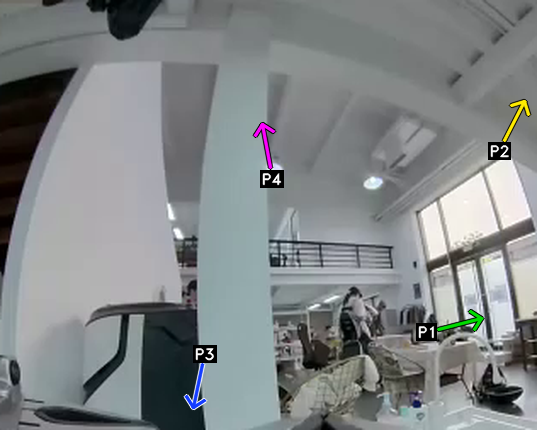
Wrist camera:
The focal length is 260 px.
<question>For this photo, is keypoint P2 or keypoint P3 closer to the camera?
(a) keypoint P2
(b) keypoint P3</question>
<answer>b</answer>
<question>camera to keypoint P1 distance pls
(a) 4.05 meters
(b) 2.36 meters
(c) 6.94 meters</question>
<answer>a</answer>
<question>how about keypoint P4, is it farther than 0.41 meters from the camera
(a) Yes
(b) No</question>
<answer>a</answer>
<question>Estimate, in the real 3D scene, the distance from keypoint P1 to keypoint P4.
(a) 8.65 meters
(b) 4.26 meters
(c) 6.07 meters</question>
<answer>c</answer>
